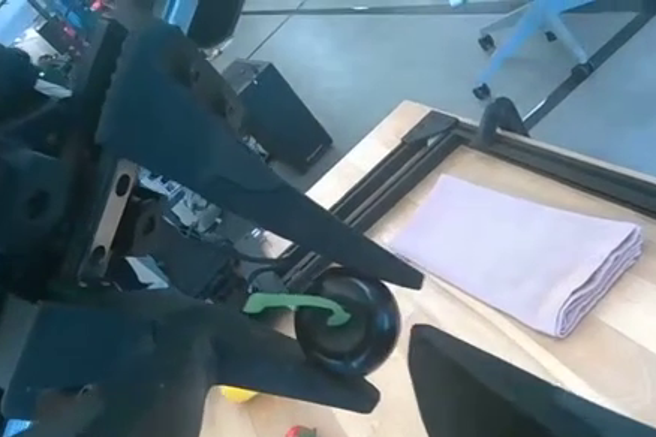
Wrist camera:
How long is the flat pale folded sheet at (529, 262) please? 9.1 inches
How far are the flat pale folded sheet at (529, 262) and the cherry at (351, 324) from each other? 15.7 inches
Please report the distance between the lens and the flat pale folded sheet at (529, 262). 17.8 inches
